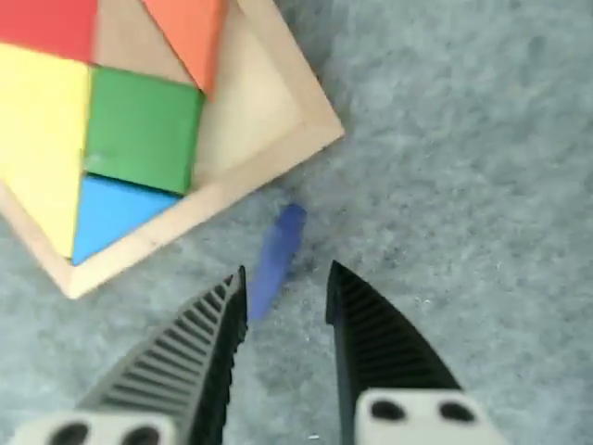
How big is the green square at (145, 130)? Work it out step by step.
Physical size: about 3.6 cm
Opposite edges: (89, 121), (195, 139)
Size in the image = sqrt((195 - 89)^2 + (139 - 121)^2) = 108 px
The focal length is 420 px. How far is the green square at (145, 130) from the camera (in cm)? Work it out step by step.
Depth = focal length * physical size / size in the image = 420 * 3.6 / 108 = 14.0 cm
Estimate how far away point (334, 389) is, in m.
0.177
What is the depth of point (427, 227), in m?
0.159
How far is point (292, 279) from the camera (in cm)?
16.5
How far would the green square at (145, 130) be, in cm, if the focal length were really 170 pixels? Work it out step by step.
Depth = focal length * physical size / size in the image = 170 * 3.6 / 108 = 5.7 cm
